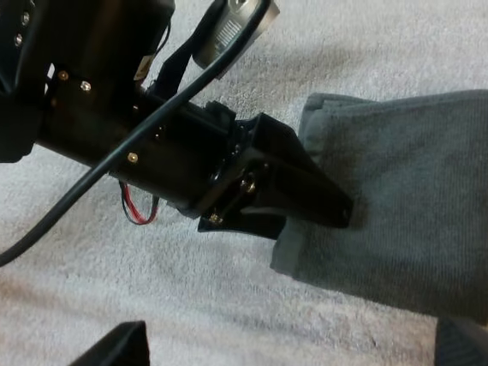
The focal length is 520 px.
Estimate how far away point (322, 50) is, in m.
0.400
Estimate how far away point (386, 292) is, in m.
0.338
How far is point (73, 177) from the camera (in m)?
0.450
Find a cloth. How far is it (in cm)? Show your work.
Pixel: (416, 160)
Endpoints: (378, 302), (409, 99)
Span in the image = sqrt((409 - 378)^2 + (302 - 99)^2) = 205 px
Actual span ≈ 14.2 cm
Depth = focal length * actual span / span in the image = 520 * 14.2 / 205 = 36.0 cm
